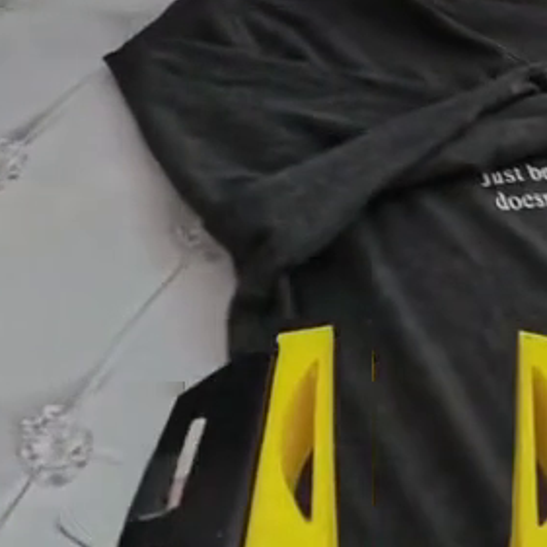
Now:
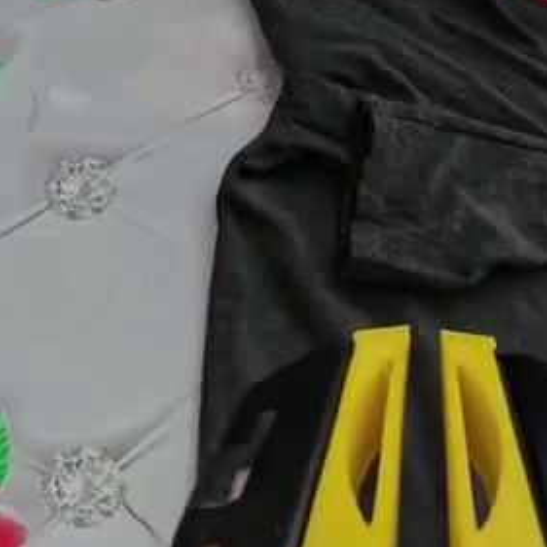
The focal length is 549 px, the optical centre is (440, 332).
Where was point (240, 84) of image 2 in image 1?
[179, 246]
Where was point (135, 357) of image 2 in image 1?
out of view
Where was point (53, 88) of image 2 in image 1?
out of view
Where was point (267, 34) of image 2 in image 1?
[189, 169]
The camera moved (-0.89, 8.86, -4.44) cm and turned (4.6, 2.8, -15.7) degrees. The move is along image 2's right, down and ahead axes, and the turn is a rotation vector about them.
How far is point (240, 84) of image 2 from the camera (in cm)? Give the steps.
In image 1: (179, 246)
Lens distortion: too large to triangulate
Depth: about 29.6 cm
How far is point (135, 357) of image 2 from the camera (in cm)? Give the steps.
In image 1: out of view, so can't triangulate
Depth: about 23.3 cm
